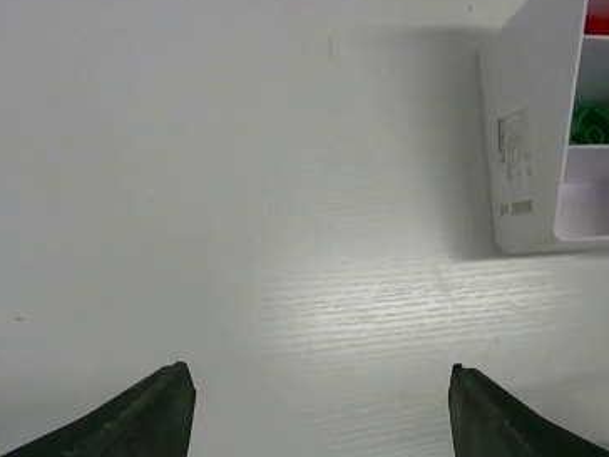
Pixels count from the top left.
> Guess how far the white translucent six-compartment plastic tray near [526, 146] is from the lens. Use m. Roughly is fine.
roughly 0.39 m
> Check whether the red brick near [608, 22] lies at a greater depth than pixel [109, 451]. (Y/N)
Y
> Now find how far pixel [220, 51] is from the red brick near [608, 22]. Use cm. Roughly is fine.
roughly 24 cm
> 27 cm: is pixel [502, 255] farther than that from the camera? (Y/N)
Y
